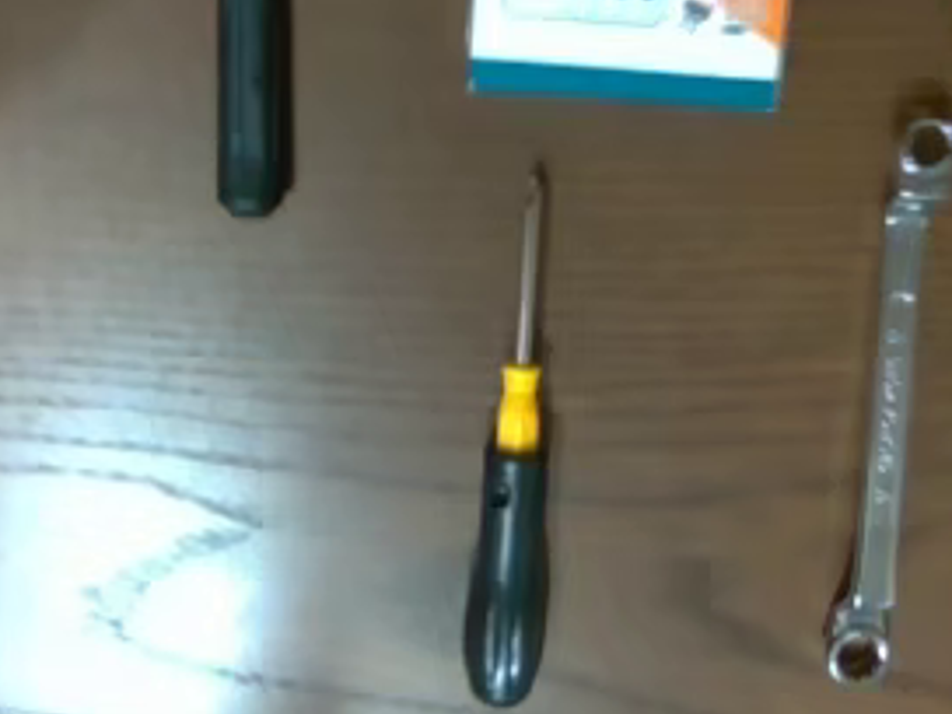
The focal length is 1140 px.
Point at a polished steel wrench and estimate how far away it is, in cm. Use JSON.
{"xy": [932, 138], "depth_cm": 29.8}
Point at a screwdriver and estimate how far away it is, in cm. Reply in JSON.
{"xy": [505, 614], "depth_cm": 31.1}
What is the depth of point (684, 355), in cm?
31.5
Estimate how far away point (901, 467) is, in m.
0.31
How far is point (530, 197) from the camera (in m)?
0.30
